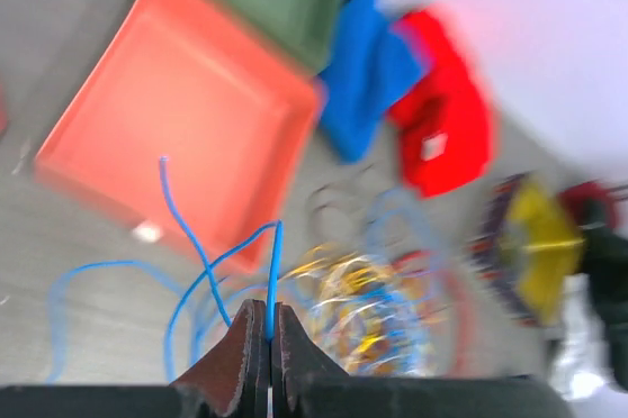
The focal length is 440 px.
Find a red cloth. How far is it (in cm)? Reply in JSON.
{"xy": [442, 117], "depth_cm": 51.8}
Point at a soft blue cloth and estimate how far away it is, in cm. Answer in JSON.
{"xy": [373, 70], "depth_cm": 48.2}
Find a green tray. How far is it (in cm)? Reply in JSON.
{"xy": [295, 16], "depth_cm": 49.5}
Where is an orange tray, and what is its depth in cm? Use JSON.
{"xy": [182, 87], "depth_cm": 41.6}
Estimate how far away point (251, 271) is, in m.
0.373
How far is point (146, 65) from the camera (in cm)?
39.9
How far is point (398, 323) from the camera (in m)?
0.516
